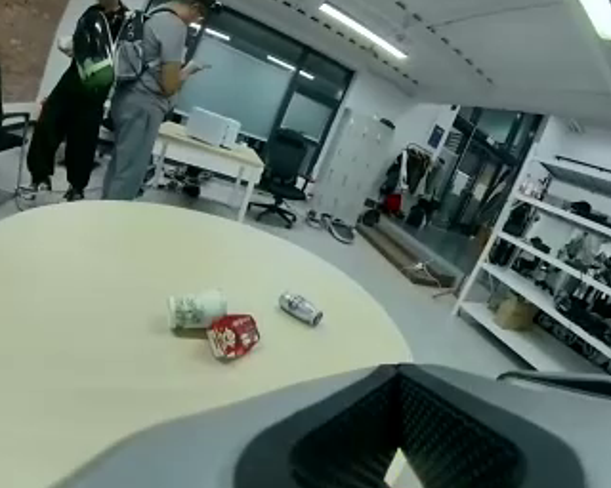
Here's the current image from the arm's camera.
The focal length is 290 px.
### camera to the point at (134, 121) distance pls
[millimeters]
1686mm

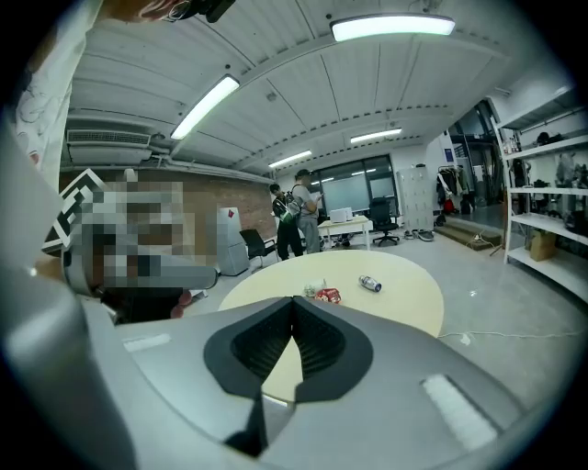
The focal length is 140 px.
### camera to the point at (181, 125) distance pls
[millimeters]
1259mm

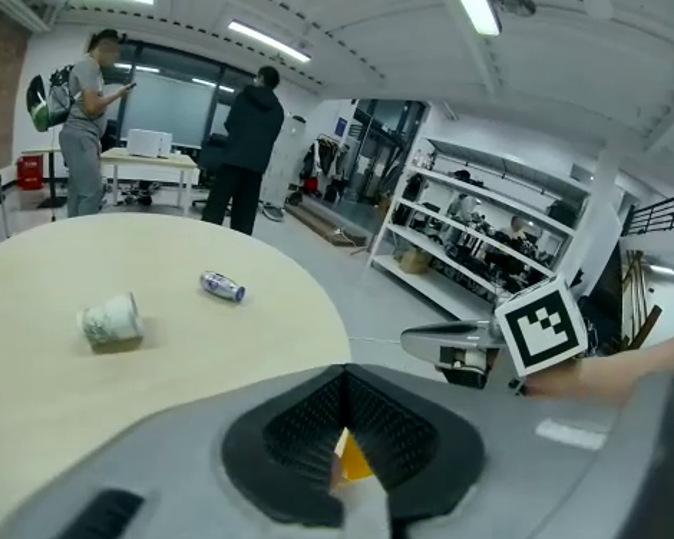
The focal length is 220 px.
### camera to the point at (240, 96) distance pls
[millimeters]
1436mm

